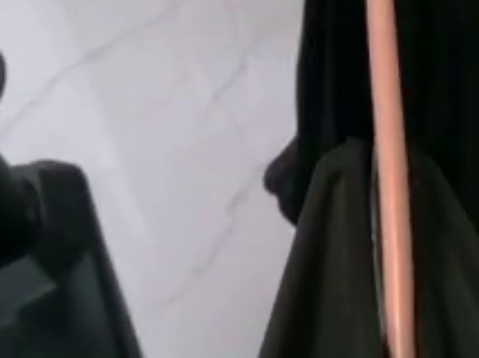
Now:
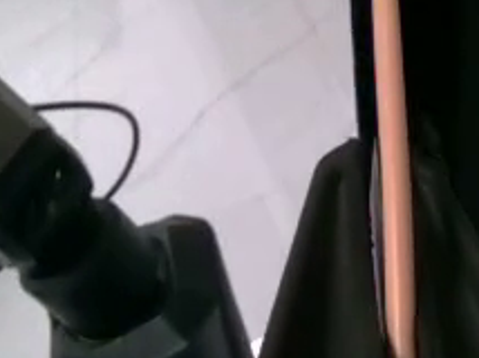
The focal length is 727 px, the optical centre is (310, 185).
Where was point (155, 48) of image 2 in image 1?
[4, 9]
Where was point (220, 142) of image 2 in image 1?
[71, 112]
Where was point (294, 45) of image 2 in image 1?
[155, 21]
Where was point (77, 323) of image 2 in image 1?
out of view
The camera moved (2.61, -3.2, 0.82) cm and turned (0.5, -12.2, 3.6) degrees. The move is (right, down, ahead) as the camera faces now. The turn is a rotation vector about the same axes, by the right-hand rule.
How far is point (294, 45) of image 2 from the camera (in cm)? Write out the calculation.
Same point in image 1: (155, 21)
Lens distortion: small
Without the rotation = (155, 21) rotated by (-0.5, 12.2, -3.6) degrees = (303, 36)
Shift in x = 303 - 294 = 9 px, too small to triangulate
Depth ≈ 225.8 cm
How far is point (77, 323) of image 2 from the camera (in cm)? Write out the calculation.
Same point in image 1: out of view, so can't triangulate
Depth ≈ 51.9 cm
